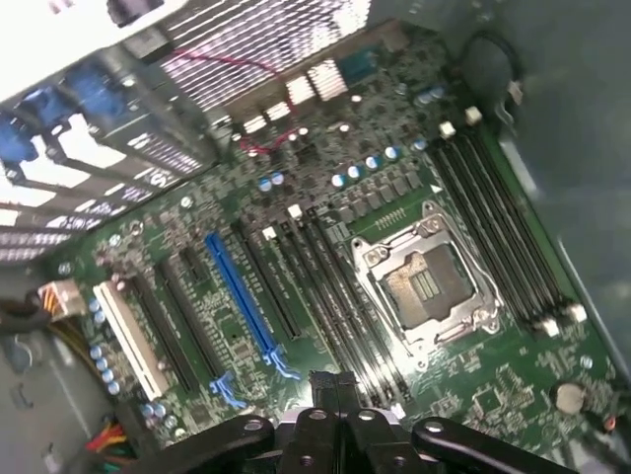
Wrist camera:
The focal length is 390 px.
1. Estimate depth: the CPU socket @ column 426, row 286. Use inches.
It's 10.6 inches away.
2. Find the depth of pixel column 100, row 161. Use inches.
Roughly 7.4 inches.
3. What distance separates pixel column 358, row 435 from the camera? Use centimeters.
About 9.1 centimeters from the camera.
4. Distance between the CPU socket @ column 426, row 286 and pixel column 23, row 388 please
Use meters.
Estimated: 0.255 meters.
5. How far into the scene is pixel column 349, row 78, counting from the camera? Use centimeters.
It's roughly 26.9 centimeters from the lens.
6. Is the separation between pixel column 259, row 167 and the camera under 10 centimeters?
No.
